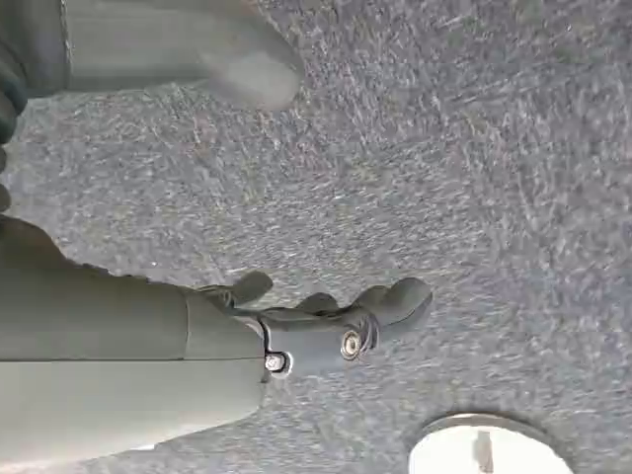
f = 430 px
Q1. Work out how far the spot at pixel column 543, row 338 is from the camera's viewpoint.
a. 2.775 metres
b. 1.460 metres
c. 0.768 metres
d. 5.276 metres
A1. c.

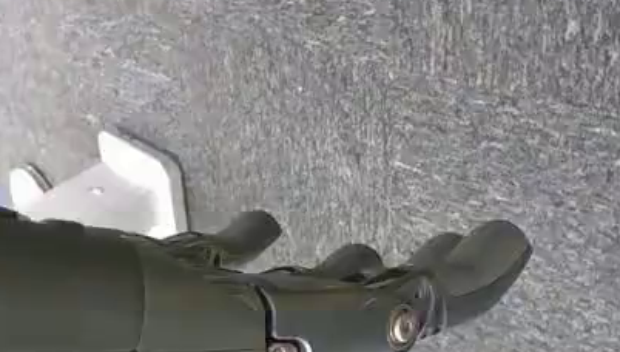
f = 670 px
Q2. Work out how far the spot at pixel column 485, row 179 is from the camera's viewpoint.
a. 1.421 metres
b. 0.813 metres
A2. b.

